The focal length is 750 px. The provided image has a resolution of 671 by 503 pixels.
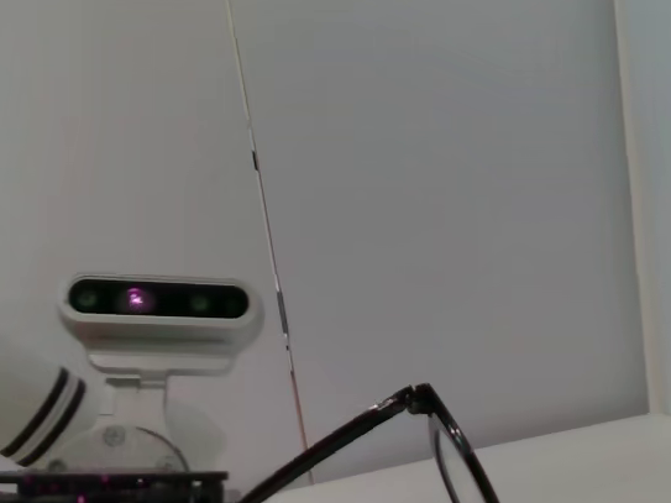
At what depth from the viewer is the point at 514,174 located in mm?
797

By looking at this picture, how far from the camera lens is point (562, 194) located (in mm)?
808

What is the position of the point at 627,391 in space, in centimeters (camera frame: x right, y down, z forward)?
(33.5, 16.1, 85.4)

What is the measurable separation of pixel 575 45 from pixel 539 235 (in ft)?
0.663

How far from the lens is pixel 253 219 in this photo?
773 millimetres

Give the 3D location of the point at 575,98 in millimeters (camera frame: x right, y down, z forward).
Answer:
(254, -162, 789)

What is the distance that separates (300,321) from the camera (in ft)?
2.603

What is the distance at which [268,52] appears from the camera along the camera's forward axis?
0.746 metres

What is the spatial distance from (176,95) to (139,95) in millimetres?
35

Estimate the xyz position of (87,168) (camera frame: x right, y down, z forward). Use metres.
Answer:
(-0.242, -0.081, 0.746)

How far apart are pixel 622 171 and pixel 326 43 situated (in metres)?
0.348

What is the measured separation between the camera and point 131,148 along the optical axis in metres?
0.748

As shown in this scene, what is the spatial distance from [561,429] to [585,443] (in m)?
0.056

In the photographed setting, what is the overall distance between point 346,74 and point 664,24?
310 millimetres

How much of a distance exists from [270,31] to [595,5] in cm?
33.5

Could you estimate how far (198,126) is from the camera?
0.751 meters

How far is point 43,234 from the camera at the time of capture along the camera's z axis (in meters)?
0.754

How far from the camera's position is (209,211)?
767mm
